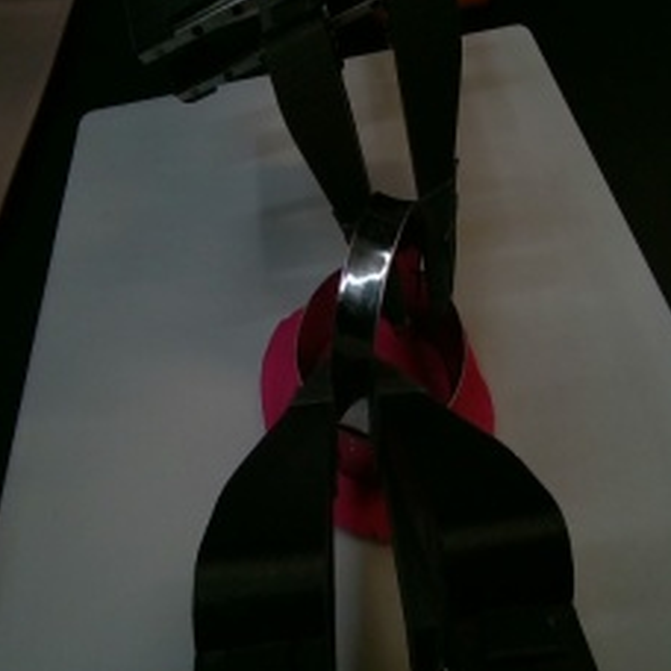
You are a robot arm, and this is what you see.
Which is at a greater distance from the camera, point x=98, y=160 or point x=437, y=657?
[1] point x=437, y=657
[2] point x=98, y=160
2
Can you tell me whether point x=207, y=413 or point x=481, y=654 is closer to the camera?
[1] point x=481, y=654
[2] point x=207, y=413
1
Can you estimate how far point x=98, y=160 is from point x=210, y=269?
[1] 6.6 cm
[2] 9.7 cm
2
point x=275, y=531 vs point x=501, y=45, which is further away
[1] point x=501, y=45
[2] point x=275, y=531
1
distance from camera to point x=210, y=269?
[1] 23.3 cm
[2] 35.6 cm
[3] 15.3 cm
1
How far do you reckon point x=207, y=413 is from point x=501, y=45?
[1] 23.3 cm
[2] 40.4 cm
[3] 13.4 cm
1
